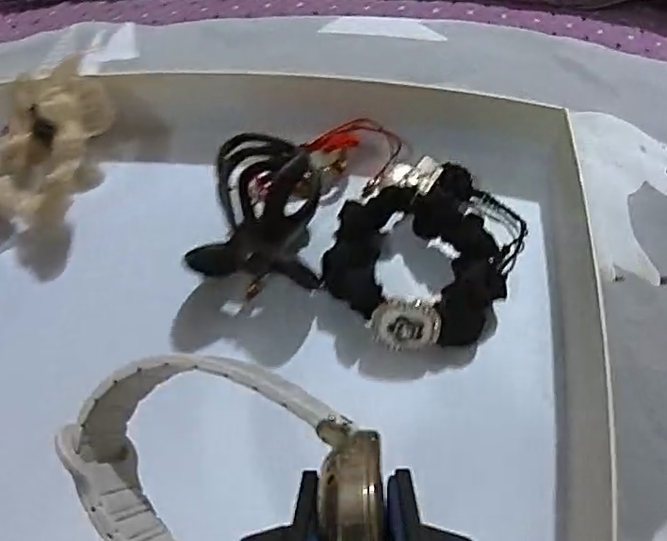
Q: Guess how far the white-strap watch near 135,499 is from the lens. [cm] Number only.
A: 12.7
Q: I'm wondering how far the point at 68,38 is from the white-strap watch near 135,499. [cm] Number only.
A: 30.6
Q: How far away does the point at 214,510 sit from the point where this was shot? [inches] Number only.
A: 6.5
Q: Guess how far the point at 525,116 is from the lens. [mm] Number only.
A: 226
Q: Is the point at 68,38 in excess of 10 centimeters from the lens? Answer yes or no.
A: yes
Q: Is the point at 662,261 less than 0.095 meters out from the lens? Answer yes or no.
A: no
